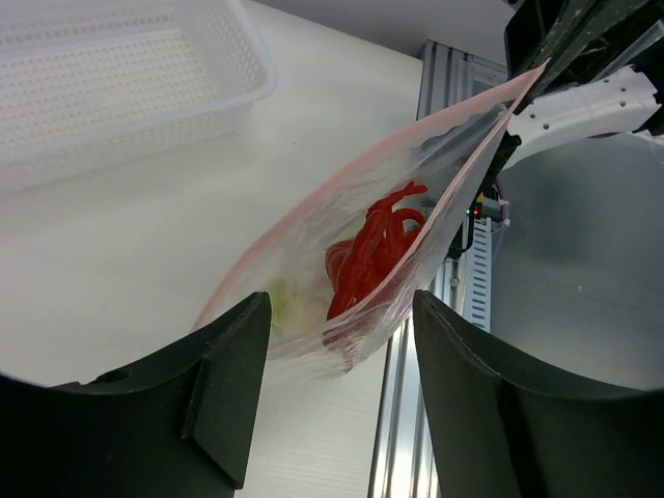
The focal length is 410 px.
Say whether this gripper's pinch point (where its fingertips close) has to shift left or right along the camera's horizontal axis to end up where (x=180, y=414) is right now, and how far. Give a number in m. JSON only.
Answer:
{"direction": "left", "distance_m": 0.028}

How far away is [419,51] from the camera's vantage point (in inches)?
28.48

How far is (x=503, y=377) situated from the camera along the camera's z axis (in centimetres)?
7.6

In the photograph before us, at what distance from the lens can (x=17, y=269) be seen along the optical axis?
41.0 centimetres

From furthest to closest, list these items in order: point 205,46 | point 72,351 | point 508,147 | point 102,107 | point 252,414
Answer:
point 205,46 → point 102,107 → point 508,147 → point 72,351 → point 252,414

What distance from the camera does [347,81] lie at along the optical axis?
62.2 centimetres

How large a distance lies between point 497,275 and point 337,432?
295mm

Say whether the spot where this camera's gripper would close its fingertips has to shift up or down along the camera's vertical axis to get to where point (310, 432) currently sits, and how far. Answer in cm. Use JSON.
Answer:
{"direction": "down", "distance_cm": 17.0}

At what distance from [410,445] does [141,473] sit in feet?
1.41

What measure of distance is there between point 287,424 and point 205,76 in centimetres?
46.1

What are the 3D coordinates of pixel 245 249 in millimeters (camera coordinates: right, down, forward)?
(-108, 0, 477)

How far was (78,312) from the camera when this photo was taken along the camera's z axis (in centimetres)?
40.9

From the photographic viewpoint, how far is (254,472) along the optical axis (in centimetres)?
38.5

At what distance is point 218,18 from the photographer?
1.669 feet

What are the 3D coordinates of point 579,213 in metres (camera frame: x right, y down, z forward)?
(0.380, -0.057, 0.630)

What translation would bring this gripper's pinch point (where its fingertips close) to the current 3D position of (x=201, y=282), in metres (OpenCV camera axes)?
(-0.152, 0.017, 0.301)

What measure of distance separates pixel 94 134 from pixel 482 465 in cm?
42.4

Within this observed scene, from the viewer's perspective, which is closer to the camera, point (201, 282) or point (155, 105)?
point (201, 282)

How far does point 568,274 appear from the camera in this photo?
0.58m

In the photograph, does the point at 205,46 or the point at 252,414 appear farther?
the point at 205,46

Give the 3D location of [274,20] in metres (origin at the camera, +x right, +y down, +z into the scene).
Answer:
(-0.100, -0.364, 0.637)

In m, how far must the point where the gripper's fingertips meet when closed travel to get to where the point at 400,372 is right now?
0.35

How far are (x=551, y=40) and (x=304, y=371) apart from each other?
368 mm

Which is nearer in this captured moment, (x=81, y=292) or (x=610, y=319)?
(x=81, y=292)

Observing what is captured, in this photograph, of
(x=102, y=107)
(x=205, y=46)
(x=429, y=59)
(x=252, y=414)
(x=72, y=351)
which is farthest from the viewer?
(x=429, y=59)

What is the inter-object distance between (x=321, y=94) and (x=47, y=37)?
1.165 feet

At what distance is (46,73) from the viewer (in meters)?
0.50
